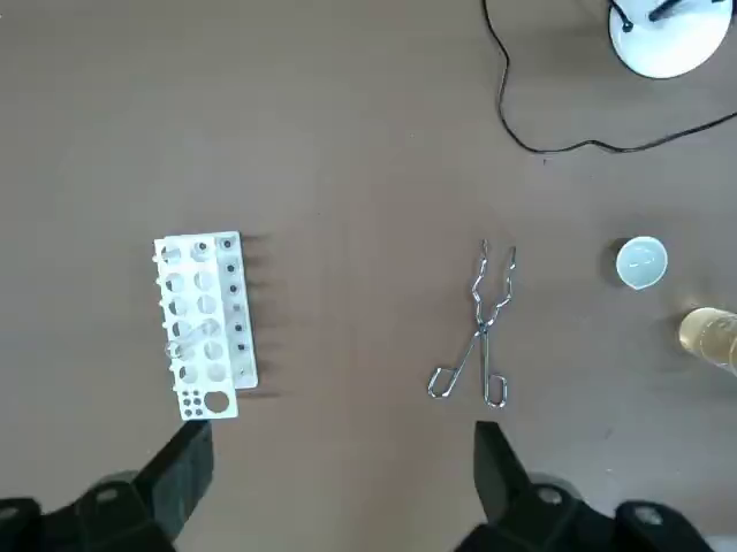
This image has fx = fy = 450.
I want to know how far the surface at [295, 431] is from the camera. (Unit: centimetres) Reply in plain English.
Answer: About 65 centimetres.
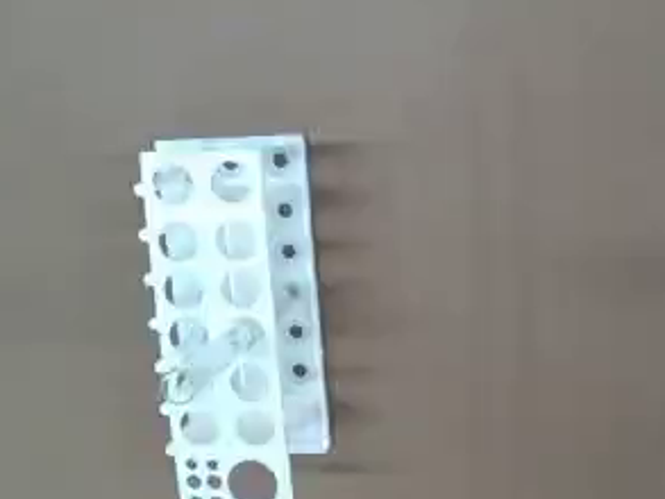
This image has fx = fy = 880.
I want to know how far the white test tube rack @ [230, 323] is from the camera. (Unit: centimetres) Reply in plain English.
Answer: About 51 centimetres.
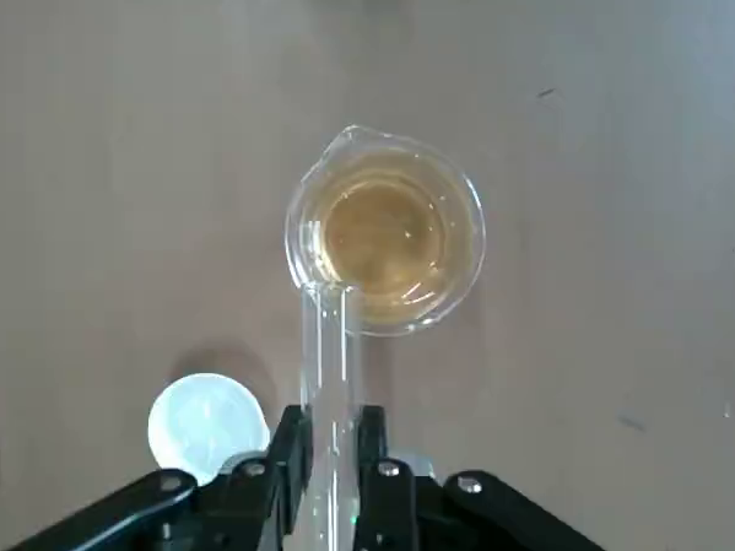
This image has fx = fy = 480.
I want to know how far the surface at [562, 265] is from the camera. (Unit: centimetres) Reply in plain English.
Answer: About 29 centimetres.
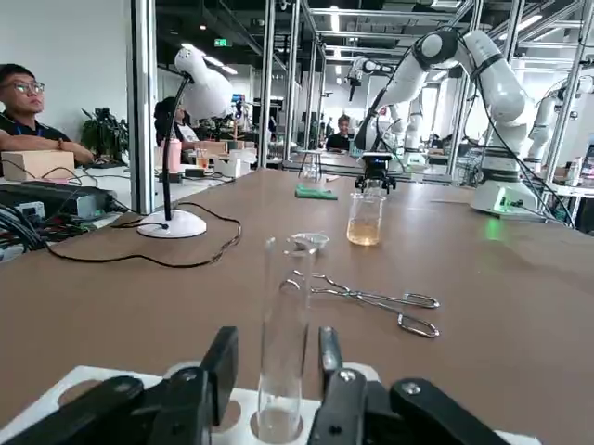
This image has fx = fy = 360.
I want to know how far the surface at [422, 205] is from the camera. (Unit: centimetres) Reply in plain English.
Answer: About 127 centimetres.
